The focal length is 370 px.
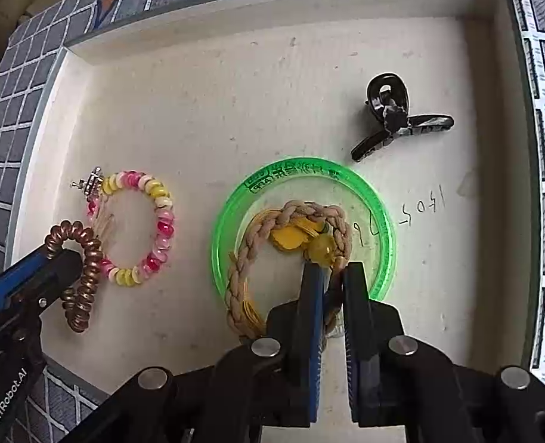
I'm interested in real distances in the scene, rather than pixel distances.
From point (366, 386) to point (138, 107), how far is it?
209 mm

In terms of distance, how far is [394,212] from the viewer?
0.468 ft

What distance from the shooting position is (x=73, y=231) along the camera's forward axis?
0.18m

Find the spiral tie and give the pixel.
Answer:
[91, 272]

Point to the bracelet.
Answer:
(154,224)

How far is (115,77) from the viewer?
0.23 metres

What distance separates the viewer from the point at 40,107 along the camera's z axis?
0.723 ft

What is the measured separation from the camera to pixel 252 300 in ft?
0.52

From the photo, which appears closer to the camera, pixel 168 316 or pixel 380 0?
pixel 380 0

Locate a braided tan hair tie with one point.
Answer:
[278, 228]

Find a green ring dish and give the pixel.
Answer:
[374, 206]

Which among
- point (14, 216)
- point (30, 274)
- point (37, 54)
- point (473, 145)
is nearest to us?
point (473, 145)

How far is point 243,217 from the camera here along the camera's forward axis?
160mm

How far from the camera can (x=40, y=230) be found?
0.23 meters

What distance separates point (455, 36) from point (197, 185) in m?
0.15

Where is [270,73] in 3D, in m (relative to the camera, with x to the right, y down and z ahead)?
(-0.003, -0.076, 0.179)

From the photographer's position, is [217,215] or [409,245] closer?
[409,245]

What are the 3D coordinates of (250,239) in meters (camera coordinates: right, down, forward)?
(-0.009, 0.007, 0.150)

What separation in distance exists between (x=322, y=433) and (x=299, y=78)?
167 mm

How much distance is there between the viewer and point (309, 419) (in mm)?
66
